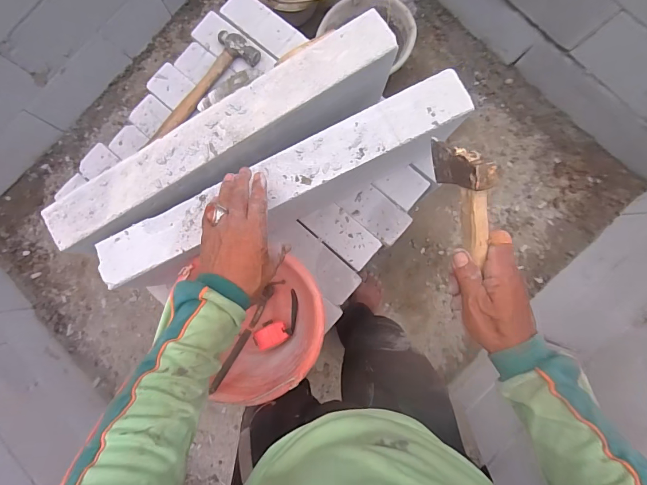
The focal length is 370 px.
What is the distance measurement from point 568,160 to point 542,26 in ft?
1.488

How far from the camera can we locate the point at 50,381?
3.446 ft

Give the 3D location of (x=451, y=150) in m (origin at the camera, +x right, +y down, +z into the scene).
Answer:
(0.136, -0.101, 0.409)

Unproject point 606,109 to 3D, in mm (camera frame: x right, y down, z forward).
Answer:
(836, -402, 1171)

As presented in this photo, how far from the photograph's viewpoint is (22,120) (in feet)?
3.557

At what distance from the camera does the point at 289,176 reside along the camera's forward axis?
529 mm

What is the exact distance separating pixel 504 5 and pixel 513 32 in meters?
0.089

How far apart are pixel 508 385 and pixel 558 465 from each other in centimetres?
7.3

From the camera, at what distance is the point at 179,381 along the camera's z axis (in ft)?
1.143

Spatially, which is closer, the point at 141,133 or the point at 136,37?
the point at 141,133

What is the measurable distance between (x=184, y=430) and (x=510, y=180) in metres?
1.258

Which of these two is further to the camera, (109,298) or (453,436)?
(109,298)

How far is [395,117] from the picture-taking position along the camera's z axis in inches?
21.21

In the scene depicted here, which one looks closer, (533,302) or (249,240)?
(249,240)

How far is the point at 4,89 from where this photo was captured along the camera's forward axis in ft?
3.176

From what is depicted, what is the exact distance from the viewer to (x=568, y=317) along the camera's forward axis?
1096 mm

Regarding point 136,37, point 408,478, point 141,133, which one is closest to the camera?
point 408,478

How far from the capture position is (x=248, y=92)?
0.536 meters

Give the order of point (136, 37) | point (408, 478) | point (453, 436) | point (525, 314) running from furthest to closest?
point (136, 37) → point (453, 436) → point (525, 314) → point (408, 478)

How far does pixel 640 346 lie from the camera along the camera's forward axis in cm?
84.2

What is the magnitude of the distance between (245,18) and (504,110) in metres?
0.938

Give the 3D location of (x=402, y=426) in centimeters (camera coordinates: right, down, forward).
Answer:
(8.5, 20.3, 42.7)

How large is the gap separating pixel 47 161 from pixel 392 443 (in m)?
1.444
